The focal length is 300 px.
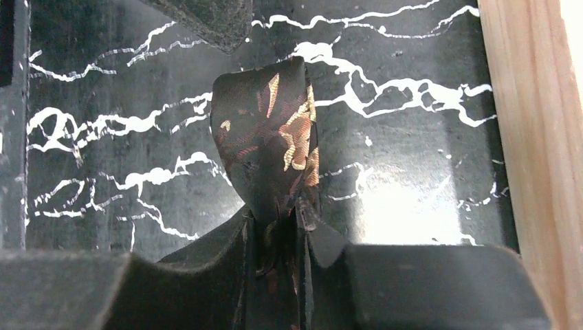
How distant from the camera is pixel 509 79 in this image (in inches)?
5.12

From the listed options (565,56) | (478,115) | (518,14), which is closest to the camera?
(565,56)

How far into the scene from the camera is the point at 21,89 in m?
0.193

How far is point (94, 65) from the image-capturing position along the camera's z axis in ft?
0.604

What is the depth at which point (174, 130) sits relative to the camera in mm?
171

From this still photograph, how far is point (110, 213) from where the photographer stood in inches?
6.77

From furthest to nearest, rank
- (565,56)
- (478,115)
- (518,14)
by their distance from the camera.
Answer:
1. (478,115)
2. (518,14)
3. (565,56)

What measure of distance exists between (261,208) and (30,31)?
8.26 inches

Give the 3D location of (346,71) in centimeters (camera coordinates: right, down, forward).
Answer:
(2.9, -5.1, 15.8)

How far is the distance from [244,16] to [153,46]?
110 millimetres

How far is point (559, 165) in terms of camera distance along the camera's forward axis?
0.106 metres

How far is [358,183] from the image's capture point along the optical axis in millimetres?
151

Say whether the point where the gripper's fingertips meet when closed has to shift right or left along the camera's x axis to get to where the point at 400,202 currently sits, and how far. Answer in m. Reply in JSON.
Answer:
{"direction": "right", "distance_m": 0.061}

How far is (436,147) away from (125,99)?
0.178m

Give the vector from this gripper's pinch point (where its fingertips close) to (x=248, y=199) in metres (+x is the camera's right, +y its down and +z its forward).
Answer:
(-0.008, -0.006, -0.038)

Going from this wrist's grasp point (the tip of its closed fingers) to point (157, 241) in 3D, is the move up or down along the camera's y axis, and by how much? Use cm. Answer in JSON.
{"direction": "down", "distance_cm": 2.3}

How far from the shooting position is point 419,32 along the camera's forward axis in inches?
6.07

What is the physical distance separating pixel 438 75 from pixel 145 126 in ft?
0.537

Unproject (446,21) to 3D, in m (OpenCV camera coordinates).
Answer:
(0.080, -0.076, 0.152)

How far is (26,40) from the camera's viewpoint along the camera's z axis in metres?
0.195

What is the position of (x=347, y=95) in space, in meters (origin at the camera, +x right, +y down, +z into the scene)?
(0.029, -0.038, 0.157)

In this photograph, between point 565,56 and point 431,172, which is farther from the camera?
point 431,172

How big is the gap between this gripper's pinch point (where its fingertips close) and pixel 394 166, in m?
0.062

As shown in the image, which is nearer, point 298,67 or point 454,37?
point 298,67

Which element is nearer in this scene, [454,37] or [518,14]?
[518,14]

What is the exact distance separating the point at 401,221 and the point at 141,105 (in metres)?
0.159

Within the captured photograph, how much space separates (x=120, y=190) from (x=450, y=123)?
18.4cm
